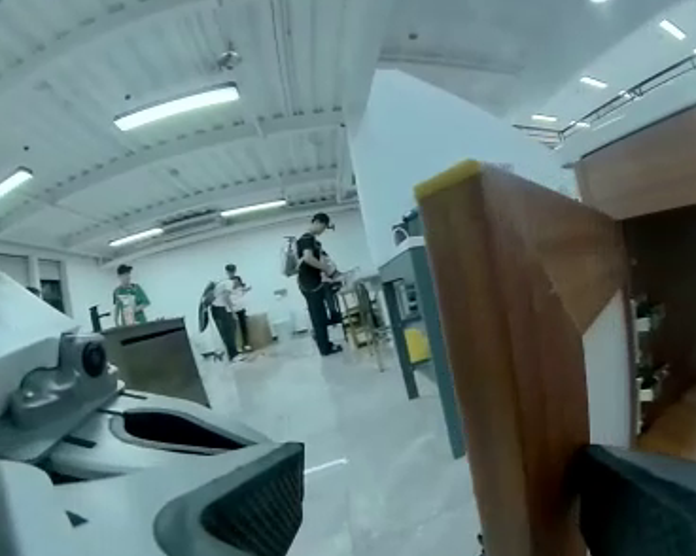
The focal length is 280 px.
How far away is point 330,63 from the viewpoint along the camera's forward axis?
258.1 cm

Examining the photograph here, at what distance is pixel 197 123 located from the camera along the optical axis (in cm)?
315.6

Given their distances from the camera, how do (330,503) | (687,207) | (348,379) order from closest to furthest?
(687,207) < (330,503) < (348,379)

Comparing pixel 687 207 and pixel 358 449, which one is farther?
pixel 358 449

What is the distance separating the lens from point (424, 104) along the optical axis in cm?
370.7

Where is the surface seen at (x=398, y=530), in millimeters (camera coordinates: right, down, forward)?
(92, 695, 616)

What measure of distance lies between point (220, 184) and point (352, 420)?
183.22 inches

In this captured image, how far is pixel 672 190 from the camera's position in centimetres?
12.4

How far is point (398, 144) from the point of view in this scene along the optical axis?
3448 mm

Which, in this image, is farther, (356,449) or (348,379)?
(348,379)

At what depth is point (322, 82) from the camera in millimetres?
2866

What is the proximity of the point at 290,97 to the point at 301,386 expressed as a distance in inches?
116.93

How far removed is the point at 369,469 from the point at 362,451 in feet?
0.499

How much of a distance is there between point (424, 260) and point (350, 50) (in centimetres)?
247.8

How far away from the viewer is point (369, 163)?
3.174m

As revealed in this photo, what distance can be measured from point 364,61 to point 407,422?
287.0 centimetres

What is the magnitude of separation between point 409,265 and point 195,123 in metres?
3.466

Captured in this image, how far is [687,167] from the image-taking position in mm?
108

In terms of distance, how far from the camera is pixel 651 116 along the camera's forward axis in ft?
0.419

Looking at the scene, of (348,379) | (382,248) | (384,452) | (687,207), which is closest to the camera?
(687,207)

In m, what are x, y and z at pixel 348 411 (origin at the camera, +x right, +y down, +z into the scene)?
(-0.022, 0.761, 1.568)

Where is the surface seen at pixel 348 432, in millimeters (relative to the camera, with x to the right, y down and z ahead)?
(-26, 751, 1311)

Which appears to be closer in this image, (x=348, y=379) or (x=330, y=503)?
(x=330, y=503)
